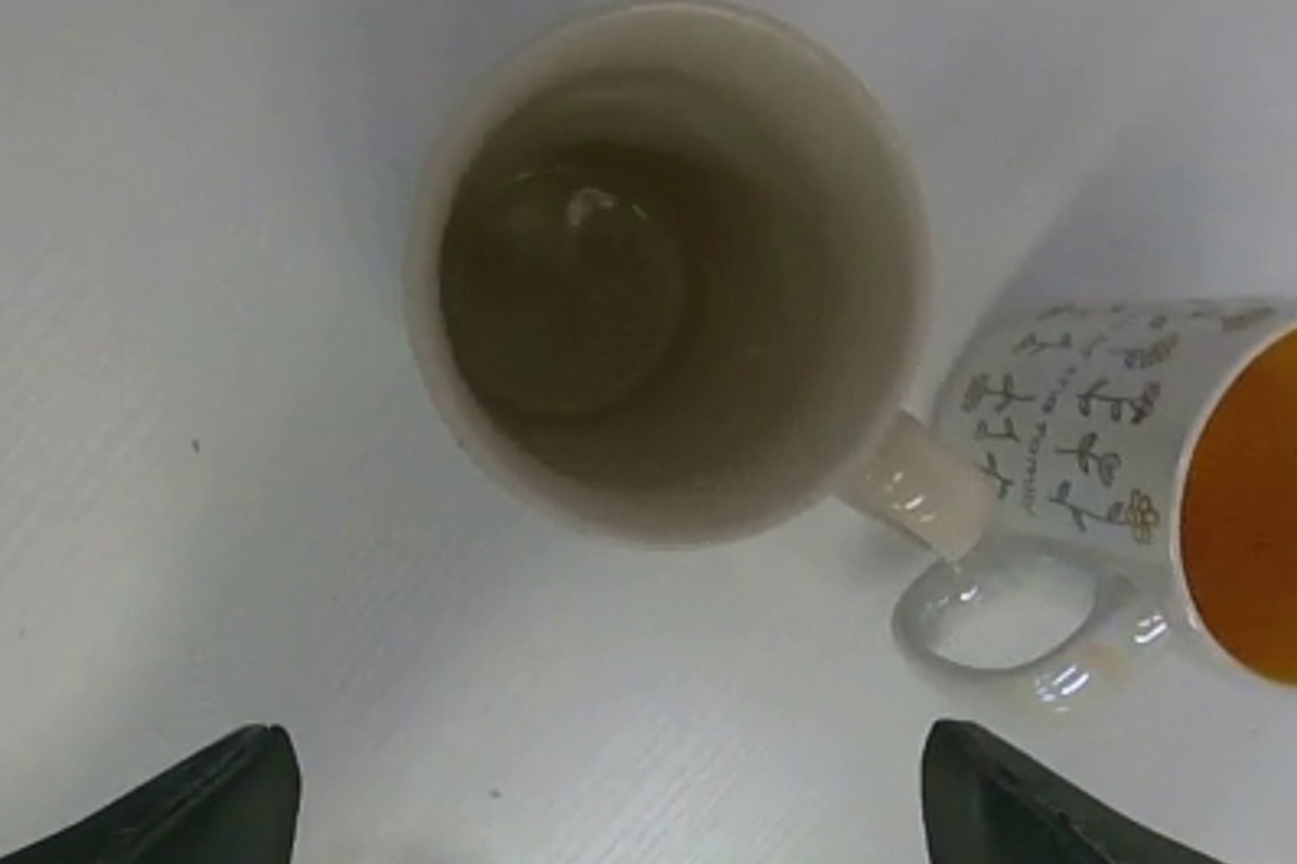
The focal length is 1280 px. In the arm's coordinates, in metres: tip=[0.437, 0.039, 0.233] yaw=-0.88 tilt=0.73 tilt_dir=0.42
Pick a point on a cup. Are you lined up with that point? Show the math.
Cup: at (669, 246)
Where the gripper would land if lowered vertically: (431, 532)
Gap right in the image: about 0.064 m
Gap up in the image: about 0.077 m
Image right, in the arm's axes = (cos(yaw), sin(yaw)) = (cos(-0.88), sin(-0.88)) = (0.637, -0.771)
Image up, in the arm's axes = (-sin(yaw), cos(yaw)) = (0.771, 0.637)
Move = gap right * image right + gap up * image up = 0.064 * (0.637, -0.771) + 0.077 * (0.771, 0.637) = (0.100, 0.000) m
New position = tip + move = (0.437, 0.039) + (0.100, 0.000) = (0.537, 0.039) m
Length of the move = sqrt(0.100^2 + 0.000^2) = 0.100 m
Lined up (within 0.02 m)? 0.100 >= 0.02, so no
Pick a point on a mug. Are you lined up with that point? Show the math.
Mug: at (1279, 477)
Where the gripper would land if lowered vertically: (431, 532)
Gap right in the image: about 0.205 m
Gap up in the image: about 0.017 m
Image right, in the arm's axes = (cos(yaw), sin(yaw)) = (cos(-0.88), sin(-0.88)) = (0.637, -0.771)
Image up, in the arm's axes = (-sin(yaw), cos(yaw)) = (0.771, 0.637)
Move = gap right * image right + gap up * image up = 0.205 * (0.637, -0.771) + 0.017 * (0.771, 0.637) = (0.144, -0.147) m
New position = tip + move = (0.437, 0.039) + (0.144, -0.147) = (0.581, -0.108) m
Length of the move = sqrt(0.144^2 + (-0.147)^2) = 0.206 m
Lined up (within 0.02 m)? 0.206 >= 0.02, so no
